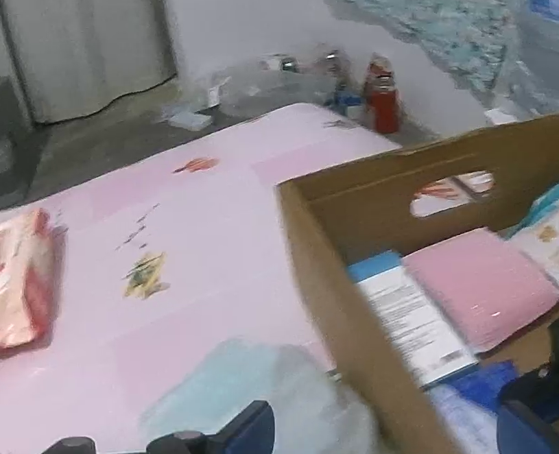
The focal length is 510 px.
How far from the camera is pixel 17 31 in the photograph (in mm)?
2008

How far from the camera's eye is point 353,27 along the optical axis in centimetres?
185.1

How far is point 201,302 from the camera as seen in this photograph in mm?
449

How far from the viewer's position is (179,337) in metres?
0.419

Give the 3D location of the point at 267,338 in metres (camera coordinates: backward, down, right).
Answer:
(-0.402, 0.088, -0.010)

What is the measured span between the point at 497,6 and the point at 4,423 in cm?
124.0

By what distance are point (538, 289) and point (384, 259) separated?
0.418 ft

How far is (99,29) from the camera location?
214.4 cm

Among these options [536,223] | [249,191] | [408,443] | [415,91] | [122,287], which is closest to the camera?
[408,443]

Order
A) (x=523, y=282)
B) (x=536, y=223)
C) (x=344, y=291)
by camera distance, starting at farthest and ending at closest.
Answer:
(x=536, y=223) > (x=523, y=282) > (x=344, y=291)

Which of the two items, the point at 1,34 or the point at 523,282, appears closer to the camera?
the point at 523,282

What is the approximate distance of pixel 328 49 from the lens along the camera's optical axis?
1.965 meters

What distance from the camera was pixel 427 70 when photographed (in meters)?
1.502

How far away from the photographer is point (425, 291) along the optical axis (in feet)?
1.247

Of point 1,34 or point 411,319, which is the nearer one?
point 411,319

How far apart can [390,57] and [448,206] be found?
1.400 metres

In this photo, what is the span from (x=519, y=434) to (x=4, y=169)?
6.324 ft

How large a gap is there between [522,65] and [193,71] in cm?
163.6

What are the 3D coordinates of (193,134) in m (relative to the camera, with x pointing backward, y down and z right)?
(-1.885, -0.348, -0.330)

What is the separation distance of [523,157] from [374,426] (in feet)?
0.955

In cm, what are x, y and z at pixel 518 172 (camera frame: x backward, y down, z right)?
(-41.4, -5.2, 20.7)

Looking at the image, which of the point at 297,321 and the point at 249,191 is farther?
the point at 249,191

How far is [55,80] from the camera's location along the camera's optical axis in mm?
2191
